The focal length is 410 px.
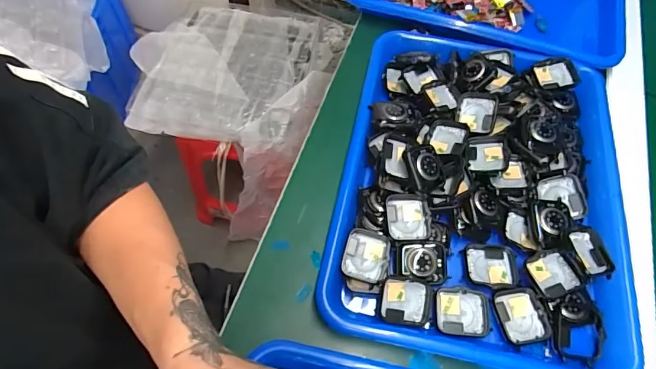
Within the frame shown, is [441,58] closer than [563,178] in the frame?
No

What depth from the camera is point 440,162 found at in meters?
0.370

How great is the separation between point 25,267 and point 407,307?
27.9cm

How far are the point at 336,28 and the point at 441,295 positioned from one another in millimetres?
1291

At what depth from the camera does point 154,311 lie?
27.1 cm

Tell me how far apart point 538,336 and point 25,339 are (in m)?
0.375

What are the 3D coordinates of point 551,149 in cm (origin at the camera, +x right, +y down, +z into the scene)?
(20.4, -3.2, 37.3)

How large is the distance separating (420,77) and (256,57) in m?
0.487

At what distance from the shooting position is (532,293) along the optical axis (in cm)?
33.4

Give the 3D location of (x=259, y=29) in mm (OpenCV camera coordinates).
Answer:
(-147, -331, 872)

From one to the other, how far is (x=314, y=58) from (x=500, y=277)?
0.655 m

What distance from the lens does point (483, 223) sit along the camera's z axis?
1.177ft

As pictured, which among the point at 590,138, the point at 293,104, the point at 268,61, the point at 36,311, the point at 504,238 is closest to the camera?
the point at 36,311

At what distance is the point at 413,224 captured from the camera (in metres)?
0.357

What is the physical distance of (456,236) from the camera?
0.363 metres

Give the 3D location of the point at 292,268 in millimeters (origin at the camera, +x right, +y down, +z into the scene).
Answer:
(-32, 75, 364)

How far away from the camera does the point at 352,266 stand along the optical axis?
0.345 m

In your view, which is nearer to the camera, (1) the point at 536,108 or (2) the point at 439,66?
(1) the point at 536,108

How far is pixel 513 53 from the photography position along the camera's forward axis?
17.37 inches

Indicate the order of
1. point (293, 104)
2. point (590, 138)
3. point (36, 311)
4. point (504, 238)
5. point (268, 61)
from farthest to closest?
point (268, 61) → point (293, 104) → point (590, 138) → point (504, 238) → point (36, 311)

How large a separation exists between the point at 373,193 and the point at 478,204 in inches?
3.63

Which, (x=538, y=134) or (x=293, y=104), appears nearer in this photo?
(x=538, y=134)

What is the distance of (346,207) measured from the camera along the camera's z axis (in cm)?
36.3
